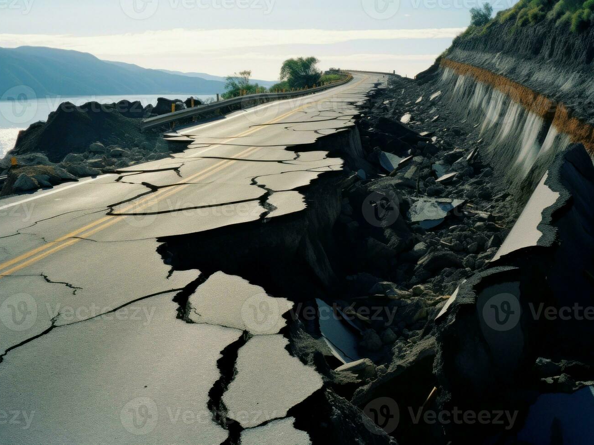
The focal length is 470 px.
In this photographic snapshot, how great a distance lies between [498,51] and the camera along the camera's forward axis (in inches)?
671

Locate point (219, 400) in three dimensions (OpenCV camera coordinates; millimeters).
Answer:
(-420, 961, 2507)

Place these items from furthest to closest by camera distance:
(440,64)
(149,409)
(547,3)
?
(440,64), (547,3), (149,409)

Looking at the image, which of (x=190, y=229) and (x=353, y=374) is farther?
(x=190, y=229)

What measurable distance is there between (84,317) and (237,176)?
472 centimetres

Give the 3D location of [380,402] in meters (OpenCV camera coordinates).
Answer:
(0.62, 1.35, 3.49)

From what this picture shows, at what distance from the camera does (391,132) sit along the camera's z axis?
15.3 metres

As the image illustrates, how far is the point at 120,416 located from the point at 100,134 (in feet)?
36.7

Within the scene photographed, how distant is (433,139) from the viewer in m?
15.0

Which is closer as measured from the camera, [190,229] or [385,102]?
[190,229]

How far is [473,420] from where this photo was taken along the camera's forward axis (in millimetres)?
3291

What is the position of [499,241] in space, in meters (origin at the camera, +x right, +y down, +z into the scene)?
(2.86, 0.27, 6.61)

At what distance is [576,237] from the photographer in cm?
469

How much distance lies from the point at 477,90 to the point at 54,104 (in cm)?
1400

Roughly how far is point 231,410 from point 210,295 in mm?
1423

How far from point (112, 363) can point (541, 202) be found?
15.1ft

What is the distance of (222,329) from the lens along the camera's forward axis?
3.21 metres

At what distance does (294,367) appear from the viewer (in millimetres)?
2773

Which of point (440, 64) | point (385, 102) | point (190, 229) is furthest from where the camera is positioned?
point (440, 64)

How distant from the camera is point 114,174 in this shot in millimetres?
8957

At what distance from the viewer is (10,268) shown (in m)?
4.61

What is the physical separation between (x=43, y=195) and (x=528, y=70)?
1125 cm

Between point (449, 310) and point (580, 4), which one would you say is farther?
point (580, 4)
